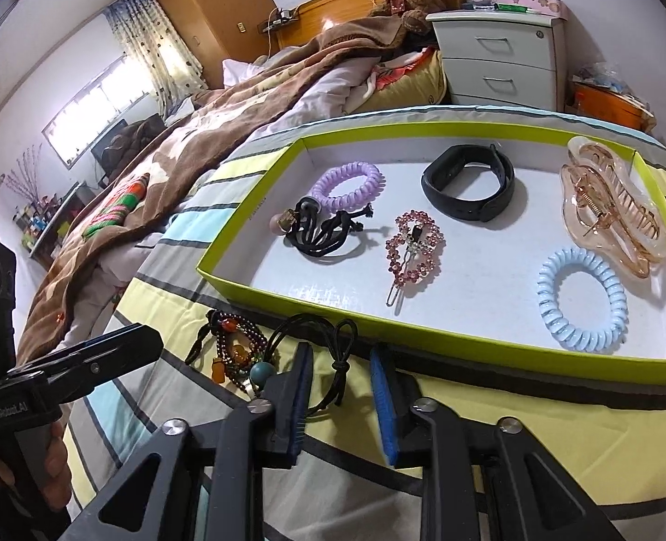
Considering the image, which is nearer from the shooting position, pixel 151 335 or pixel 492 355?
pixel 492 355

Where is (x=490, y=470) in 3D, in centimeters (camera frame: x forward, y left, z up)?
(5.3, -4.2, -5.3)

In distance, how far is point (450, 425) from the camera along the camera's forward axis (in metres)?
0.07

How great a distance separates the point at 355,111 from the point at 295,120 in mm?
212

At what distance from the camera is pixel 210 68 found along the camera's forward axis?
1.78 meters

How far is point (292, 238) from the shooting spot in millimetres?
188

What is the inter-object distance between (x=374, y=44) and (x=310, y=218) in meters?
0.92

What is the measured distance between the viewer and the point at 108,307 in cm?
51.0

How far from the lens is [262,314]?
166 millimetres

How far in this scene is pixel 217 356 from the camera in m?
0.16

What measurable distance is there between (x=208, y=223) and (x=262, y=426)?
24.6 centimetres

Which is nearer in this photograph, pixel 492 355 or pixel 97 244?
pixel 492 355

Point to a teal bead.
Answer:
(262,372)

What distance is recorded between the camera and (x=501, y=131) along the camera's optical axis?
0.497 ft

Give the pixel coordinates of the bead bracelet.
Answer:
(230, 344)

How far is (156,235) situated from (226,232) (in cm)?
41.1

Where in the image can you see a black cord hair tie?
[336,363]

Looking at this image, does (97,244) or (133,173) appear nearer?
(97,244)

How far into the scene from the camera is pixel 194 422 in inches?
5.37

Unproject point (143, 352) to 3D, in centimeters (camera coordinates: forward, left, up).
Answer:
(11.1, 9.2, -3.9)
